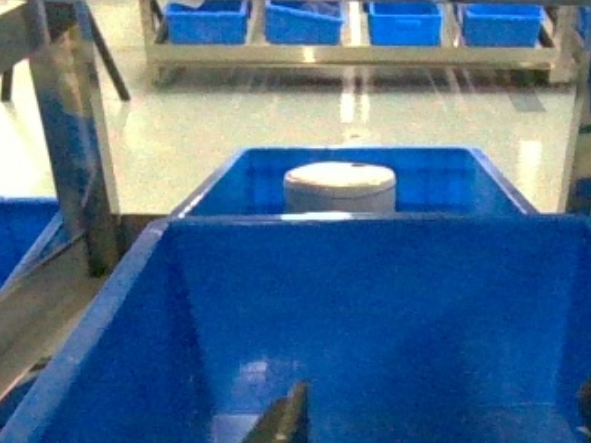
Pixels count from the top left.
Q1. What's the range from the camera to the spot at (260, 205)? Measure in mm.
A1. 1035

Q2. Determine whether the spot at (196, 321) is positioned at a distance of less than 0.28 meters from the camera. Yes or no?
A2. no

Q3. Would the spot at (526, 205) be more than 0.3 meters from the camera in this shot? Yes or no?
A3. yes

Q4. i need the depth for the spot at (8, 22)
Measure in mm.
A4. 863

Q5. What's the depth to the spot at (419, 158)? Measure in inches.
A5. 40.1

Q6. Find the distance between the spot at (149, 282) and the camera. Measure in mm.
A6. 508

